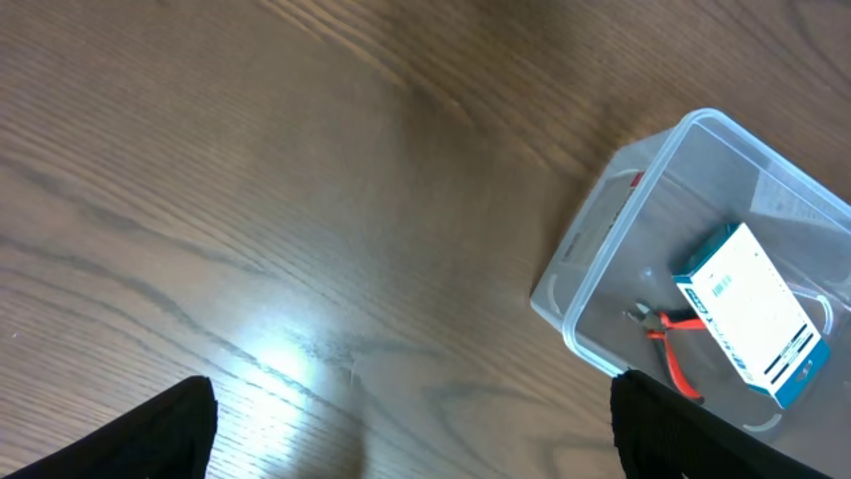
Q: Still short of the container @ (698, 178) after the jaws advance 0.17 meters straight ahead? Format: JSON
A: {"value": true}
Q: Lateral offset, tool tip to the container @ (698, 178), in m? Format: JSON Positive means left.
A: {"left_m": -0.241}
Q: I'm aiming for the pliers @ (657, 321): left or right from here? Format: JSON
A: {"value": "right"}
